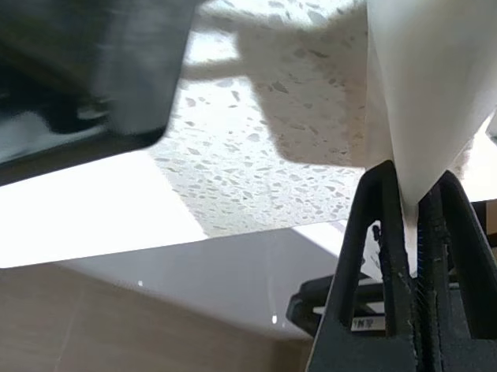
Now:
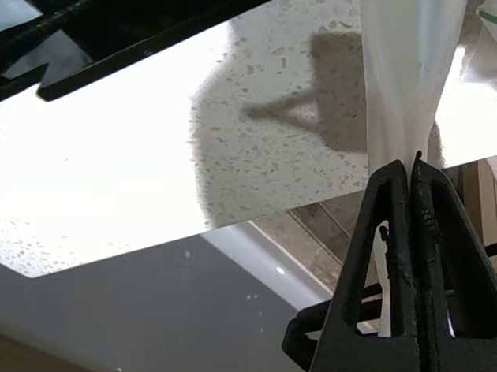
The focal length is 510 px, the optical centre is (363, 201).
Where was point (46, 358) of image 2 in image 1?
[69, 275]
